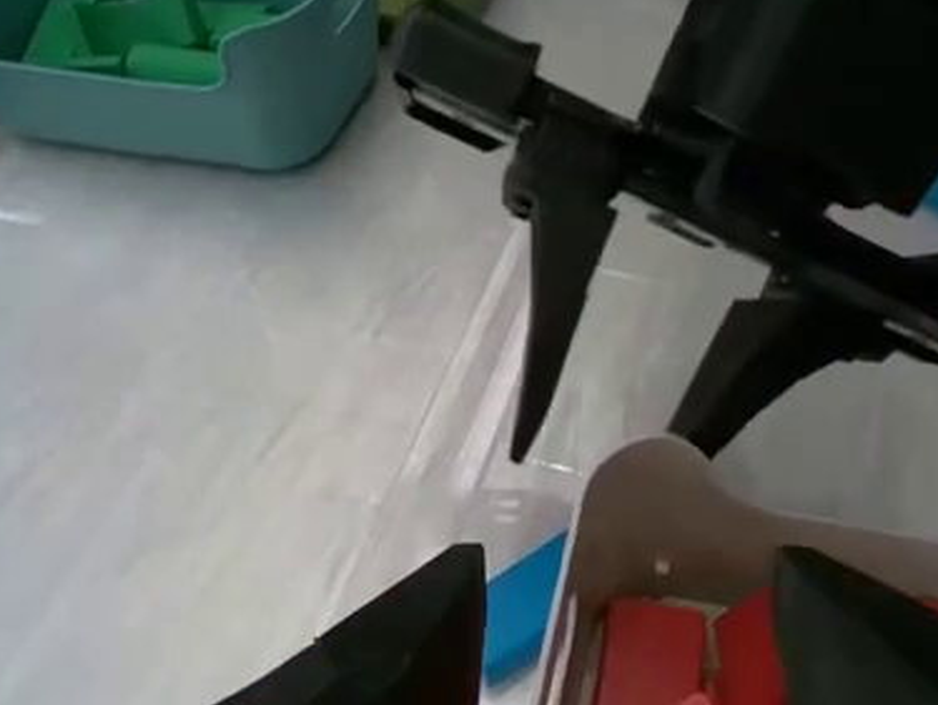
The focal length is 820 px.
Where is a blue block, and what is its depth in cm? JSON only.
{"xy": [525, 585], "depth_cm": 25.6}
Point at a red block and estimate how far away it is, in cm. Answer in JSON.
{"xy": [748, 648], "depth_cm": 22.8}
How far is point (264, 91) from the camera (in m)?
0.364
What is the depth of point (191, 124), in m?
0.382
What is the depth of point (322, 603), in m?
0.271
